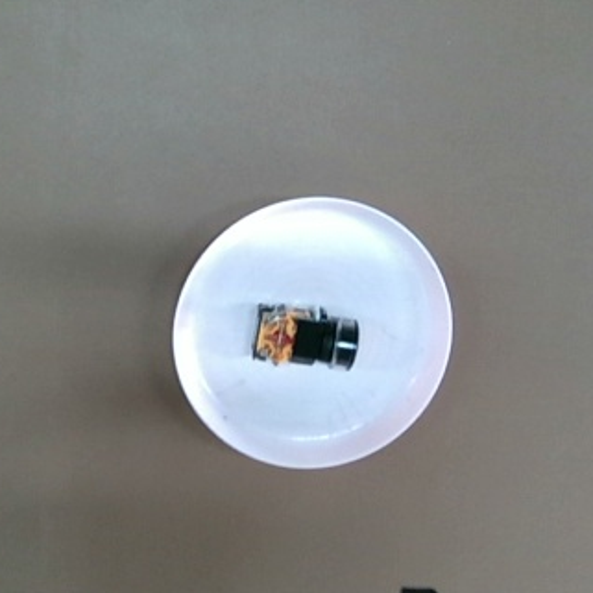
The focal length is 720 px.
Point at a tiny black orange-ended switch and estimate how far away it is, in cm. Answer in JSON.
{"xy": [294, 333], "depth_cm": 45.8}
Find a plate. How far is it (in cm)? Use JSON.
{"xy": [331, 254], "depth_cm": 47.0}
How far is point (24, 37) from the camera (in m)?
0.42
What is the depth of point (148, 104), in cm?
44.0
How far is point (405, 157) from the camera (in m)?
0.46
